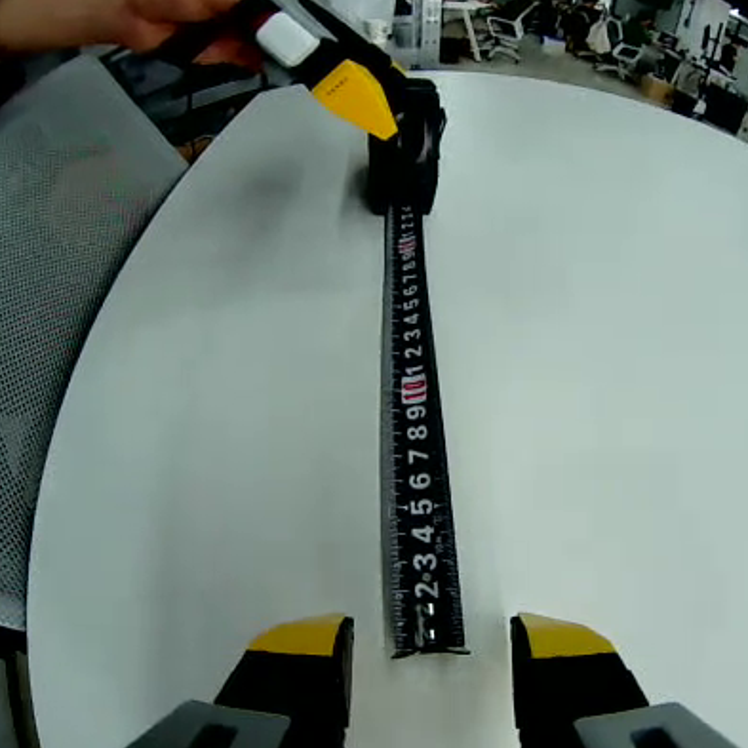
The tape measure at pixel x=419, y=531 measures 24 mm across.
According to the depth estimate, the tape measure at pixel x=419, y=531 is 134 mm from the camera.
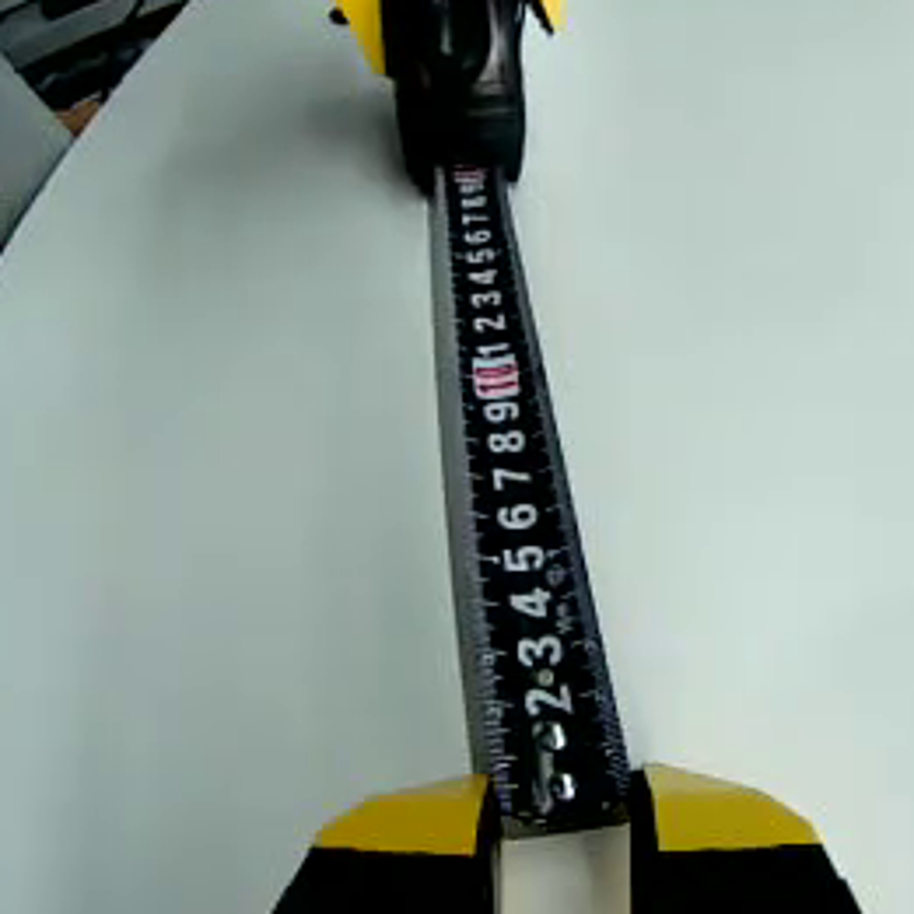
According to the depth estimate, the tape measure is 124 mm from the camera.
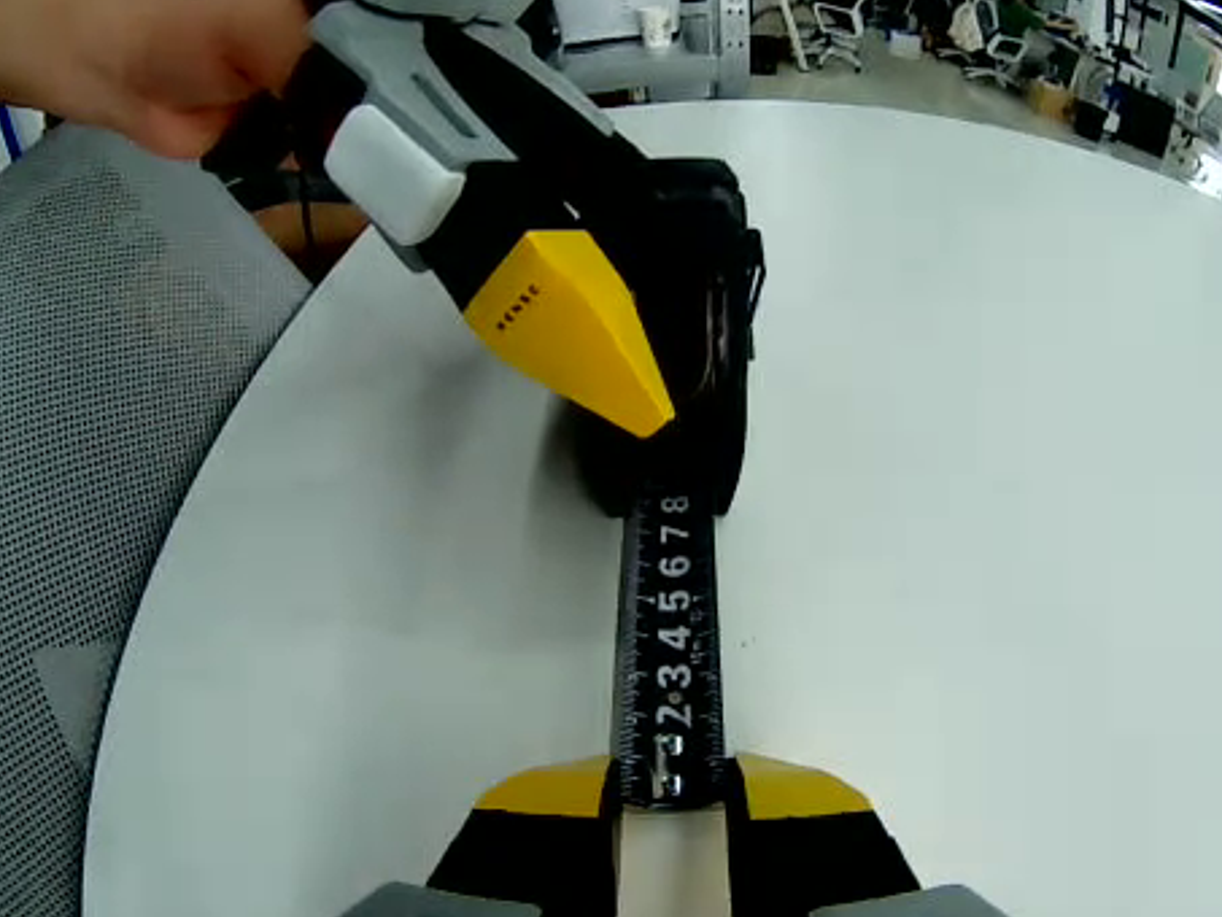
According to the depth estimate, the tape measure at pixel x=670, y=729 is 116 mm from the camera.
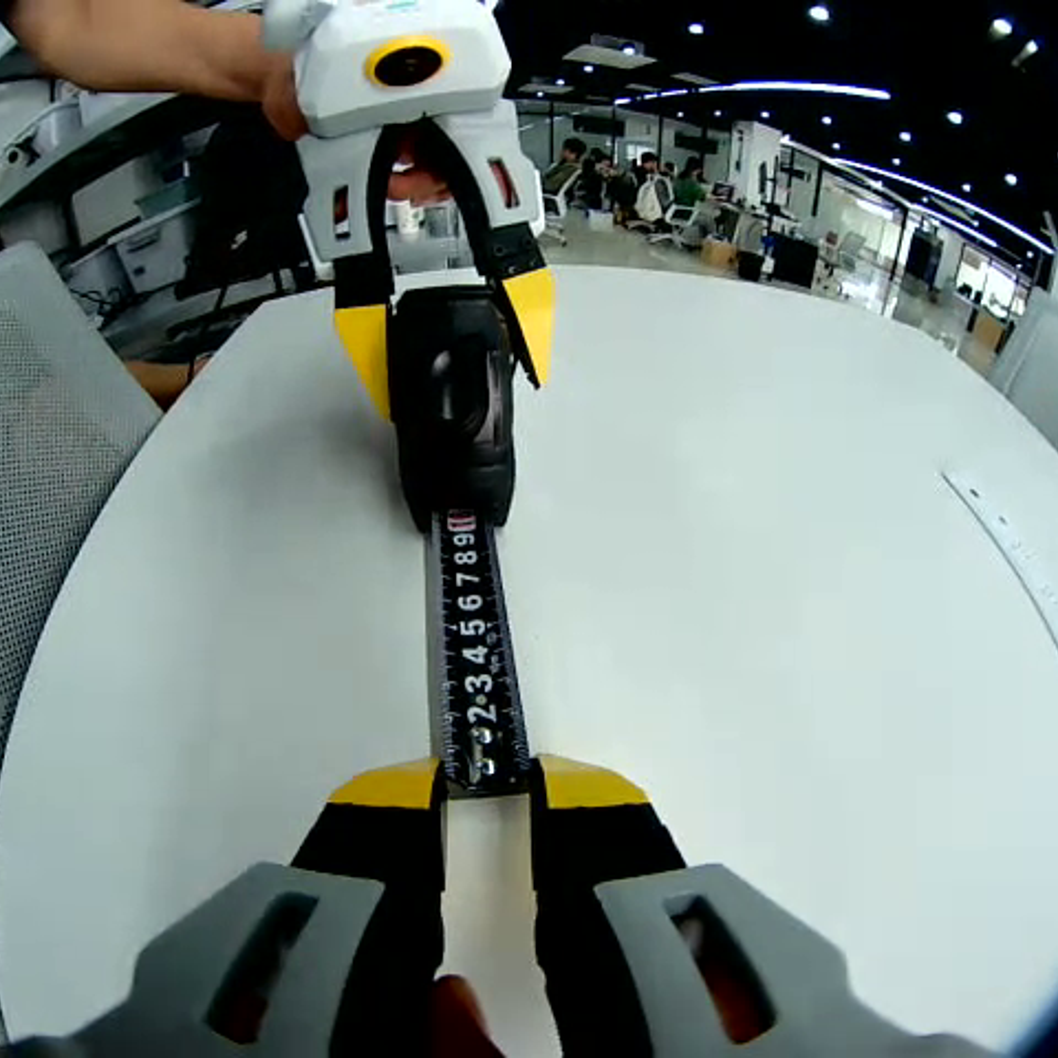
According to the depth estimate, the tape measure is 114 mm from the camera.
